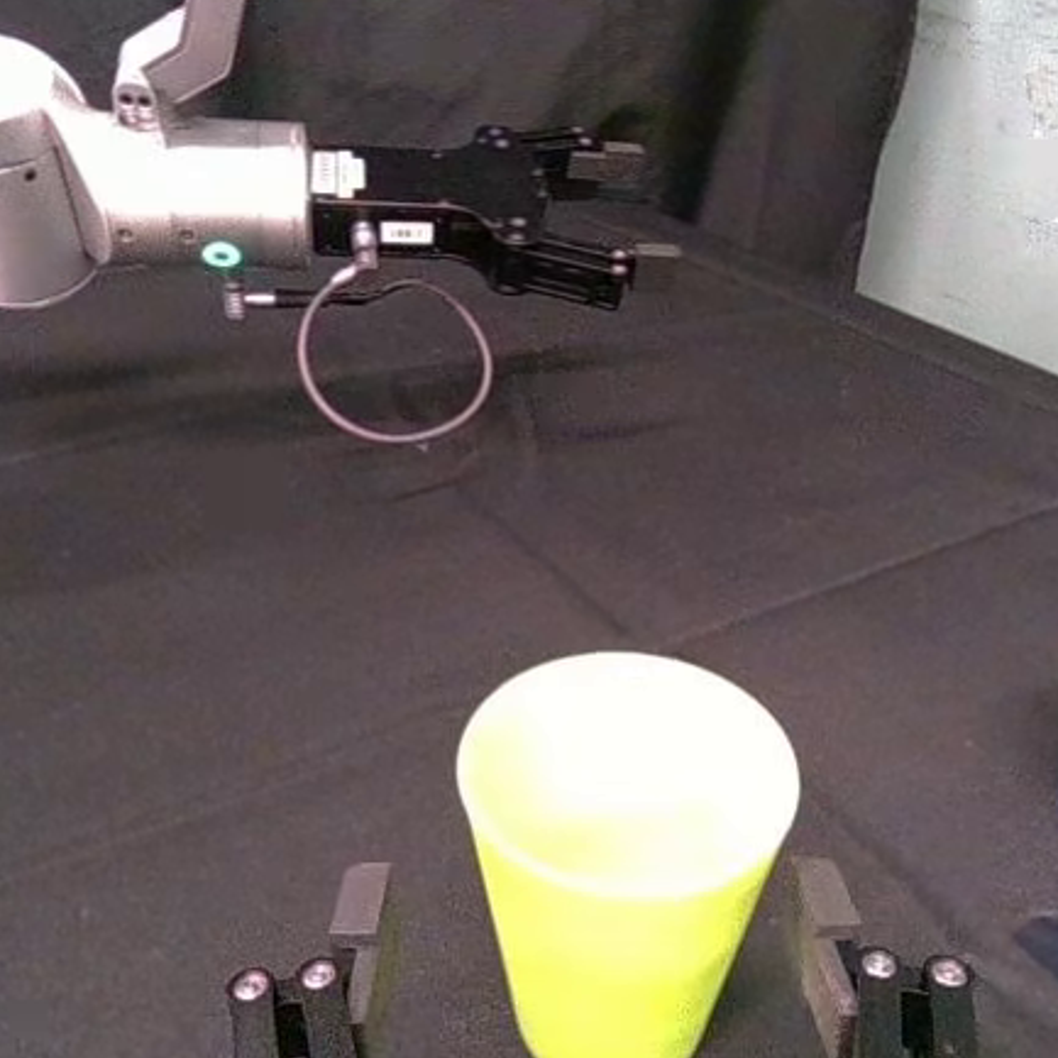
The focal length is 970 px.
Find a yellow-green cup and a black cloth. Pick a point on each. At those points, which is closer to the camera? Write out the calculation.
Yellow-green cup: pixel (629, 788), depth ≈ 21.5 cm
Black cloth: pixel (179, 648), depth ≈ 34.0 cm
Compare the depths: 21.5 < 34.0
Answer: yellow-green cup
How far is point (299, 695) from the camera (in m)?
0.32
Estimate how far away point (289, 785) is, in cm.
28.6
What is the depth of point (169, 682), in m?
0.33
